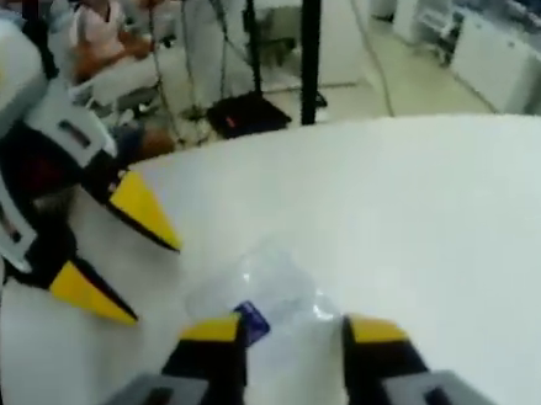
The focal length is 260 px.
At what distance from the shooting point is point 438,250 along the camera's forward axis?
0.142m

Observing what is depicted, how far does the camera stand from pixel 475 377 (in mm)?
87

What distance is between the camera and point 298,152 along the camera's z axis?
0.668ft

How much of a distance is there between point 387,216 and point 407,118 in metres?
0.133

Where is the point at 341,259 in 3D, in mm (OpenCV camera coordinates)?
(42, 34, 146)

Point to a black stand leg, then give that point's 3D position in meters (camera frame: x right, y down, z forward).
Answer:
[311,37], at (0.068, -0.306, 0.404)

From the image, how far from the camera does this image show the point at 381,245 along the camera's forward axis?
0.489ft

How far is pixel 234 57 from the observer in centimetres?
134.9

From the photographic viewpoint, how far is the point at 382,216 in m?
0.162

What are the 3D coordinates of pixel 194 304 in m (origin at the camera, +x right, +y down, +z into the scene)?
(-0.045, 0.058, 0.135)

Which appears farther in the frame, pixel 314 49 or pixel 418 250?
pixel 314 49

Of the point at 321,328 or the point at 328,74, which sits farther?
the point at 328,74

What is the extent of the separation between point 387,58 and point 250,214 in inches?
108.13

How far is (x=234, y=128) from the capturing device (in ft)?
4.353

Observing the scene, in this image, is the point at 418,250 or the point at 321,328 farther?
the point at 418,250

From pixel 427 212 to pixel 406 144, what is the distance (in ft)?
0.245

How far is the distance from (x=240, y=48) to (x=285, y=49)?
48.5 centimetres

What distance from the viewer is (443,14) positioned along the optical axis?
174.6cm
